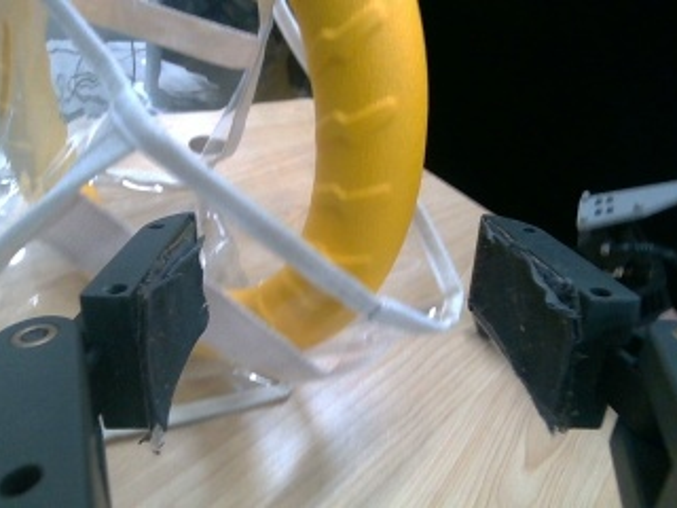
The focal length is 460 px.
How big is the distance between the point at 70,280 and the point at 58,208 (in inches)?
7.08

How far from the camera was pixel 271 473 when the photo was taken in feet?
0.82

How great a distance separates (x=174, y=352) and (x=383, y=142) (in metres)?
0.10

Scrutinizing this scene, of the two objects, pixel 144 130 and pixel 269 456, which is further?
pixel 269 456

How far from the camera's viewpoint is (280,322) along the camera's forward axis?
18.6 cm

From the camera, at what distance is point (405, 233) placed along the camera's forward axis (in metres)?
0.18

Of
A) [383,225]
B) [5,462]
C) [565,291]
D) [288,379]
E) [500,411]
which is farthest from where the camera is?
[500,411]

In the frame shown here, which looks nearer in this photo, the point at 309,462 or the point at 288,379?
the point at 288,379

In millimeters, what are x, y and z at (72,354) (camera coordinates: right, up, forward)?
(-39, -15, 64)

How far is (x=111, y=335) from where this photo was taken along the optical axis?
0.241 ft

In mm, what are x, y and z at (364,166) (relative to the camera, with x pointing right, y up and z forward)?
(9, 30, 155)

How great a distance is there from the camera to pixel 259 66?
1.063 feet

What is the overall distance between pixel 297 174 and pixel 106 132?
1.234 feet

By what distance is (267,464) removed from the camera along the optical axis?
25.2 centimetres

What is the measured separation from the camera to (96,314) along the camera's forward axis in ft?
0.24

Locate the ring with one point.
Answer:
(369,159)

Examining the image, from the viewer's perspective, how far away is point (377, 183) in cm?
15.8

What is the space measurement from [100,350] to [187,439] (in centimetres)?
20.0
